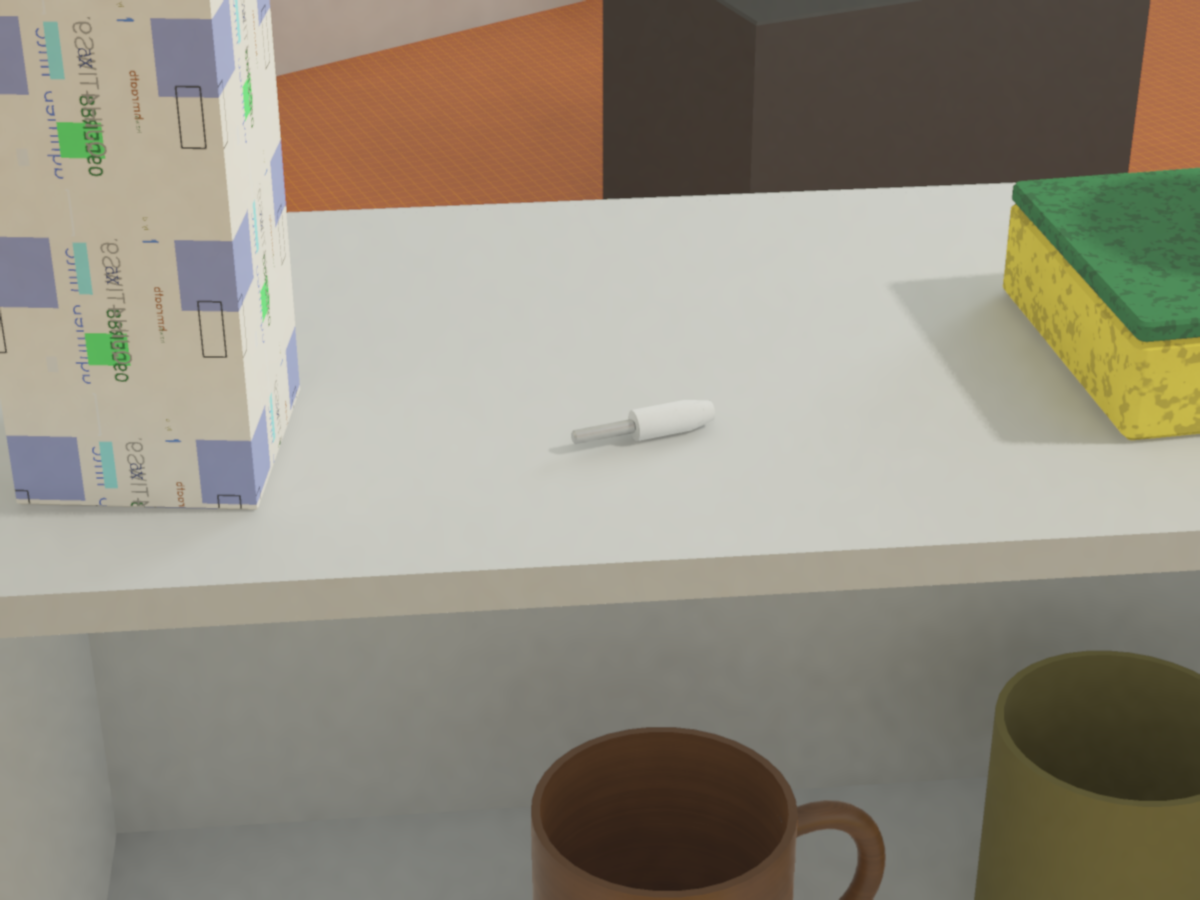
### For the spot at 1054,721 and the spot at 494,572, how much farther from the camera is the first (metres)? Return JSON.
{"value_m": 0.266}

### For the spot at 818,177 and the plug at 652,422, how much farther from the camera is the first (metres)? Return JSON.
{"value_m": 2.508}

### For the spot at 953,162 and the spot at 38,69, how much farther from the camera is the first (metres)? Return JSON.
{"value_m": 2.683}

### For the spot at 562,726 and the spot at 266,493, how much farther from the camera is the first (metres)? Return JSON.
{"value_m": 0.273}

